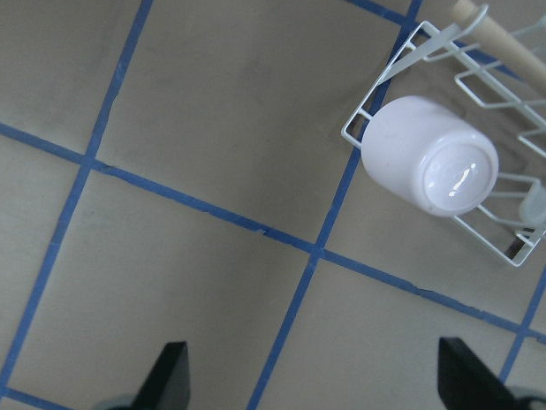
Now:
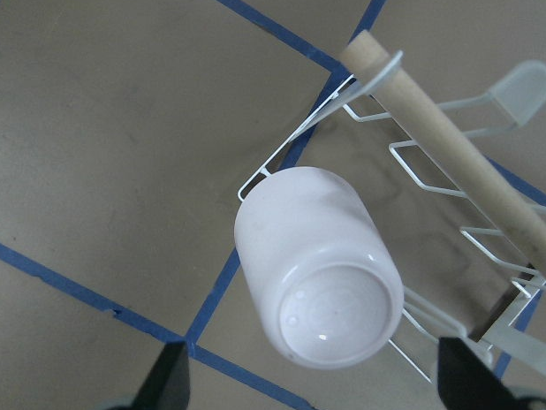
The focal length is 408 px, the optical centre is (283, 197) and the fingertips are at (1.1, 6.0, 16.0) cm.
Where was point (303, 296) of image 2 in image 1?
[435, 169]
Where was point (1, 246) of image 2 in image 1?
[179, 193]
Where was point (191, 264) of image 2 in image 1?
[313, 189]
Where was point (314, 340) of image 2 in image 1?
[445, 196]
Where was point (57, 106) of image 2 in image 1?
[203, 84]
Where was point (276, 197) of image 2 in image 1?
[398, 118]
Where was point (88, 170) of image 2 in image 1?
[231, 129]
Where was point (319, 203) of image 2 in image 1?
[431, 115]
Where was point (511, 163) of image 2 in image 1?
out of view
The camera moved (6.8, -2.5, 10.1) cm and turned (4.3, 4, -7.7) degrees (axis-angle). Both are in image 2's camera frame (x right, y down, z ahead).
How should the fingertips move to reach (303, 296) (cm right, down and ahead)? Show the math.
In image 1: (435, 169)
Lens distortion: small
Corrected for the turn = (435, 169) rotated by (-4.3, -4, 7.7) degrees = (404, 218)
Disparity in x = 404 - 303 = 101 px
Pixels from centre = 404 - 283 = 121 px
Depth = (focal length · move right - pixels from centre · move ahead) / disparity = (408 · 6.8 - 121 · 10.1) / 101 = (2774.4 - 1222.1) / 101 = 1552.3 / 101 = 15.4 cm
Right of the camera = (x - centre x) · depth / focal length = (303 - 283) · 15.4 / 408 = 0.8 cm
Down from the camera = (y - centre y) · depth / focal length = (296 - 197) · 15.4 / 408 = 3.7 cm
From the fingertips = (right, down, depth) - fingertips = (0.8, 3.7, 15.4) - (1.1, 6.0, 16.0) = (-0.3, -2.3, -0.6) cm
Between the fingers? no
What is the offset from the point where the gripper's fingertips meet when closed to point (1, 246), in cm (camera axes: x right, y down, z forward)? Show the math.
In image 1: (179, 193)
Lens distortion: small
Corrected for the turn = (179, 193) rotated by (-4.3, -4, 7.7) degrees = (147, 208)
Disparity in x = 147 - 1 = 146 px
Pixels from centre = 147 - 283 = -136 px
Depth = (focal length · move right - pixels from centre · move ahead) / disparity = (408 · 6.8 - (-136) · 10.1) / 146 = (2774.4 - (-1373.6)) / 146 = 4148 / 146 = 28.4 cm
Right of the camera = (x - centre x) · depth / focal length = (1 - 283) · 28.4 / 408 = -19.6 cm
Down from the camera = (y - centre y) · depth / focal length = (246 - 197) · 28.4 / 408 = 3.4 cm
From the fingertips = (right, down, depth) - fingertips = (-19.6, 3.4, 28.4) - (1.1, 6.0, 16.0) = (-20.7, -2.6, 12.4) cm
Between the fingers? no
